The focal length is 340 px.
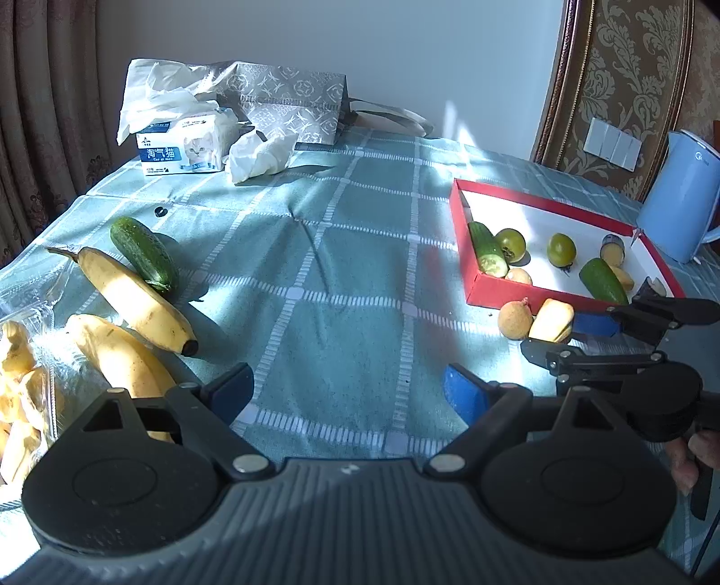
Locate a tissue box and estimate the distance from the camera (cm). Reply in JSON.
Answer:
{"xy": [180, 144], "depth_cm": 38.1}

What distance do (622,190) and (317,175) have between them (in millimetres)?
792

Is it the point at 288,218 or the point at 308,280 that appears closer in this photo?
the point at 308,280

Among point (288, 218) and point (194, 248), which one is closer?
point (194, 248)

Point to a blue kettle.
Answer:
(680, 203)

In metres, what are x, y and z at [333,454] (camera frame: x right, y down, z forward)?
(-0.009, 0.094, 0.170)

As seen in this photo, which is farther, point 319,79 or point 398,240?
point 319,79

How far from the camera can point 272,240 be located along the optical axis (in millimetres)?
305

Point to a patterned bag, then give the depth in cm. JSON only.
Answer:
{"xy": [288, 106], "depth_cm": 47.1}

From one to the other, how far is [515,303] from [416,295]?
81mm

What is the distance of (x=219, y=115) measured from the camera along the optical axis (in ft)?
1.275

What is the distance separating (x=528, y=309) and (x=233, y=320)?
8.81 inches

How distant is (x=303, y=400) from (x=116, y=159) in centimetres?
113.7

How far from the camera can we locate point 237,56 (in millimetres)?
664

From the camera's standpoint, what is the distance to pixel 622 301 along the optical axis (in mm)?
248

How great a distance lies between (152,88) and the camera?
0.354 metres

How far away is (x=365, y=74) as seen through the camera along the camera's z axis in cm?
67.2

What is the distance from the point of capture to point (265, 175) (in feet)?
1.370

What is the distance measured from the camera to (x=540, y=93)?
0.571m

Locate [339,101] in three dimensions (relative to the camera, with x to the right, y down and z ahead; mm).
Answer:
(-14, -283, 461)

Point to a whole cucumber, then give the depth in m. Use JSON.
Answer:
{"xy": [144, 254], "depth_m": 0.238}
